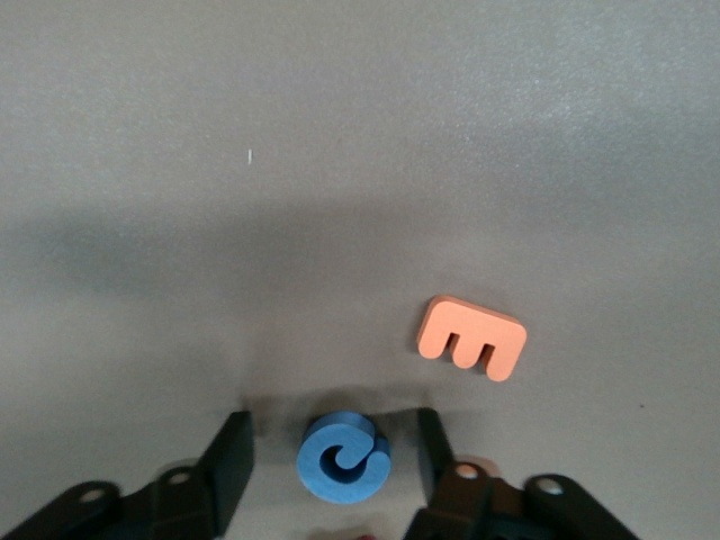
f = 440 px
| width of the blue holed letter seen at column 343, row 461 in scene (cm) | 3 |
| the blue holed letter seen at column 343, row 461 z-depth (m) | 0.15 |
